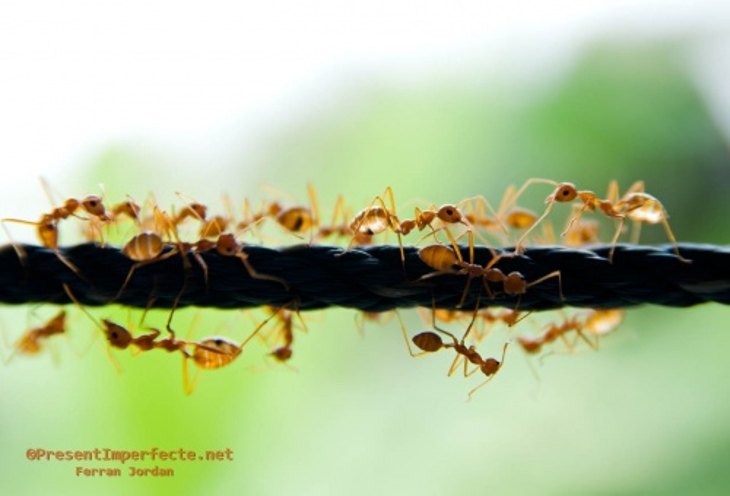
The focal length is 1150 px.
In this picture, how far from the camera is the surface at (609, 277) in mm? 65 millimetres.
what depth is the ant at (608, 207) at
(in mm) 76 millimetres.
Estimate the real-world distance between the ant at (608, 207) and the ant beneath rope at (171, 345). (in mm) 30 millimetres.
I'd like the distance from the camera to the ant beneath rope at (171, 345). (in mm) 71 millimetres.
